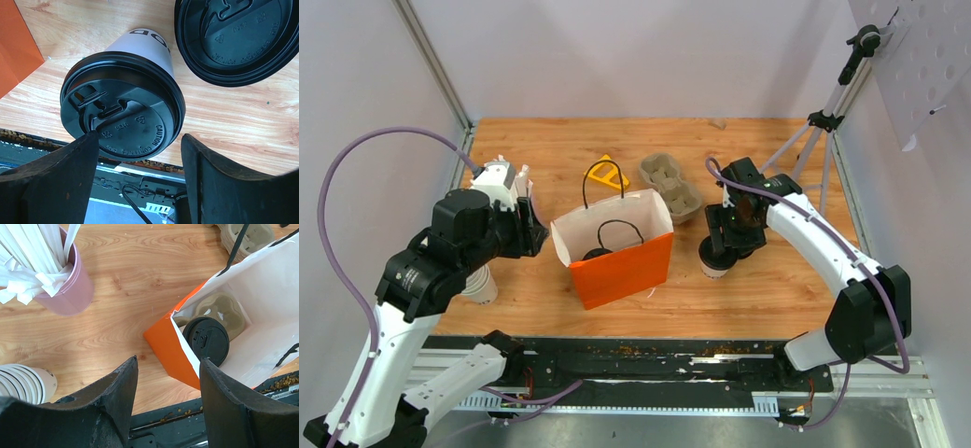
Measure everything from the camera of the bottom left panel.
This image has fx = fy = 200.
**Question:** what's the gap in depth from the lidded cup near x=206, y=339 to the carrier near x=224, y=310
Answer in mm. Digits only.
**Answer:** 115

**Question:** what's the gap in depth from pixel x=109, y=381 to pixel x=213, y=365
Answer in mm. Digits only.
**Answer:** 23

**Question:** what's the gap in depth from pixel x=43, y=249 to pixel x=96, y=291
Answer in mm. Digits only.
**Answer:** 153

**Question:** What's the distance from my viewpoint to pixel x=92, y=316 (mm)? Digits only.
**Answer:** 436

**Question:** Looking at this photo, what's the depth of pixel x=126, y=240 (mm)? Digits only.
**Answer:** 462

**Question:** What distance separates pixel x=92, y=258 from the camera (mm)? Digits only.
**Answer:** 448

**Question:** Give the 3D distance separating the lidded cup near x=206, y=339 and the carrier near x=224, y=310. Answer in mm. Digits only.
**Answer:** 151

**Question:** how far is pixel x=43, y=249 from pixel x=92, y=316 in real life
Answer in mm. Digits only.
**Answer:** 167

